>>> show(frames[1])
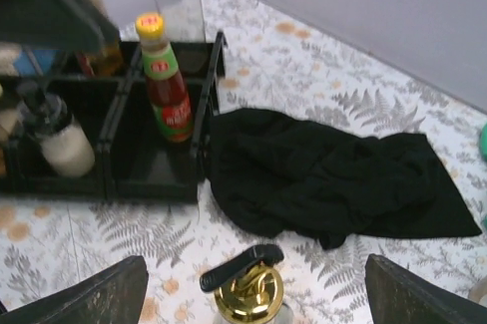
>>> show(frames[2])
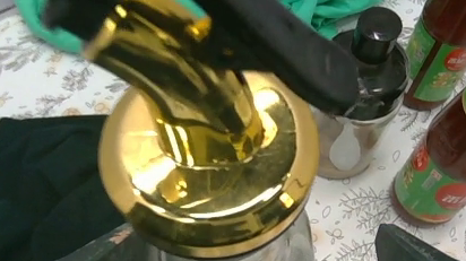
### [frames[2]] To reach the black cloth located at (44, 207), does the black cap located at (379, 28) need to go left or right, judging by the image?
Left.

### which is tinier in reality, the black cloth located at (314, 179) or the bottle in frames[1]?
The bottle.

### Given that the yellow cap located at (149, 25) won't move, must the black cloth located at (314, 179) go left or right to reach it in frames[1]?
Left.

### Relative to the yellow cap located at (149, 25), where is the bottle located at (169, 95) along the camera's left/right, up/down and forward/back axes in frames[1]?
0.7 cm to the right, 5.8 cm down and 6.9 cm forward.

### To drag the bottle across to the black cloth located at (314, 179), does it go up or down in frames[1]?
Down.

